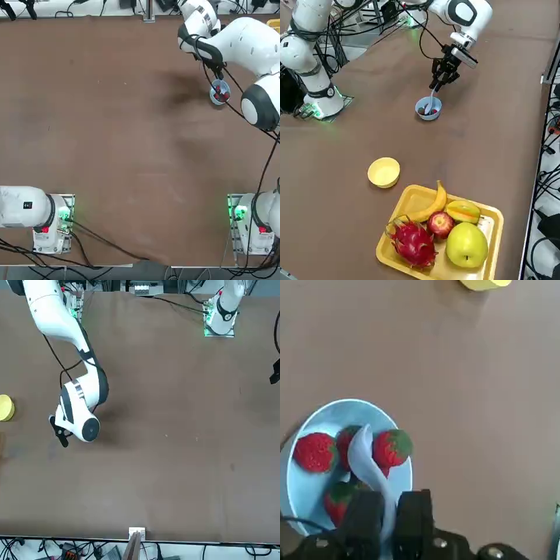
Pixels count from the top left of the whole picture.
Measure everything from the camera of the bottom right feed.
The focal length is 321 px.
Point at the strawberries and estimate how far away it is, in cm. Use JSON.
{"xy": [314, 452], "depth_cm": 24.5}
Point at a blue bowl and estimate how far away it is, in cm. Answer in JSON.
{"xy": [284, 484], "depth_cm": 21.9}
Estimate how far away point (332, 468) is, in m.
0.260
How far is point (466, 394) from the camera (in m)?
0.440
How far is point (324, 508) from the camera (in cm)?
26.4
